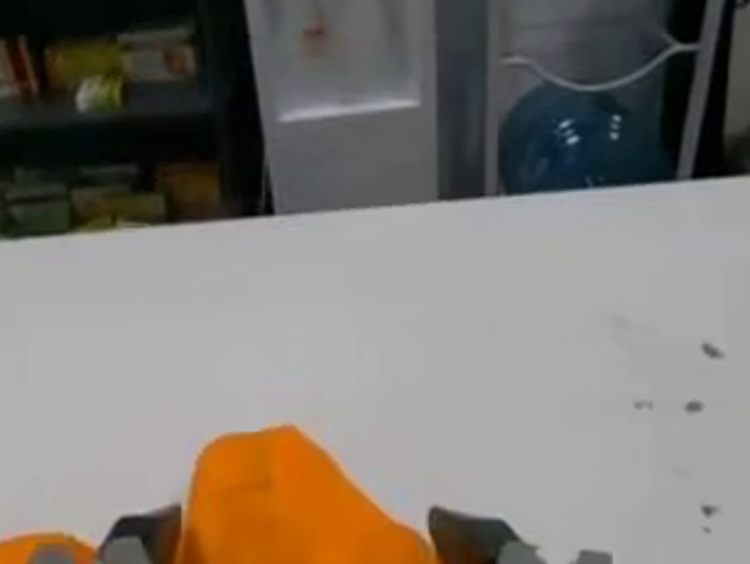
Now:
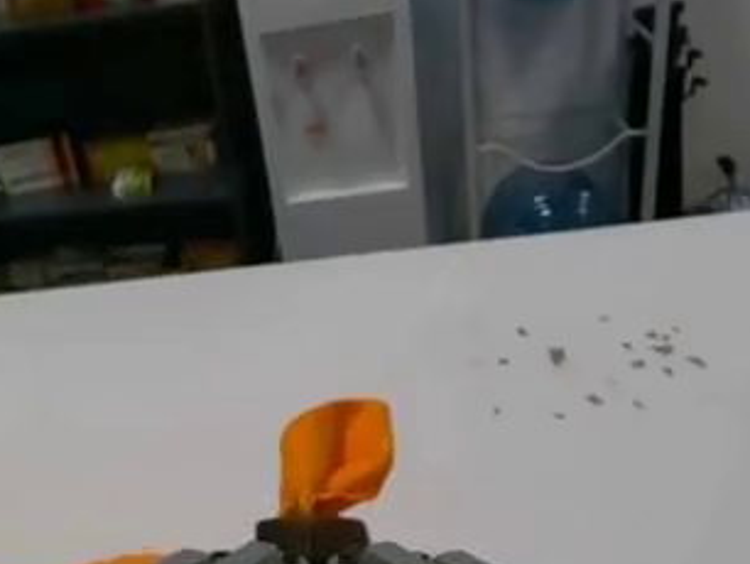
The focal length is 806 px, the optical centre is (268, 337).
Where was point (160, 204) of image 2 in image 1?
[132, 119]
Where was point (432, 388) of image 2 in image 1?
[584, 462]
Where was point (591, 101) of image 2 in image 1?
[628, 9]
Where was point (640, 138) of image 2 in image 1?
[689, 54]
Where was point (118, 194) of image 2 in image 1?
[83, 107]
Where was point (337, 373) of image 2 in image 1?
[410, 421]
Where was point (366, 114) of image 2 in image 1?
[375, 15]
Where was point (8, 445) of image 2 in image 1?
out of view
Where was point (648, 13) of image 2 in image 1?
out of view
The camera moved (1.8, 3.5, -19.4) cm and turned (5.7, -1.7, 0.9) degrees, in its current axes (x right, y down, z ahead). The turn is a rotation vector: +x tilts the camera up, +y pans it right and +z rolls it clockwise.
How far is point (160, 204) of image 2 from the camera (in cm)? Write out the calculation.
Same point in image 1: (132, 119)
Lens distortion: small
Without the rotation = (132, 119) rotated by (-5.7, 1.7, -0.9) degrees = (156, 206)
Disparity in x = 156 - 160 = -4 px, too small to triangulate
Depth ≈ 168.4 cm
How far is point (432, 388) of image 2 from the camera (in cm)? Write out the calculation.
Same point in image 1: (584, 462)
Lens distortion: small
Without the rotation = (584, 462) rotated by (-5.7, 1.7, -0.9) degrees = (621, 542)
Disparity in x = 621 - 432 = 189 px
Pixels from centre = 621 - 268 = 353 px
Depth = (focal length · move right - pixels from centre · move ahead) / disparity = (806 · 1.8 - 353 · (-19.4)) / 189 = (1450.8 - (-6848.2)) / 189 = 8299 / 189 = 43.9 cm
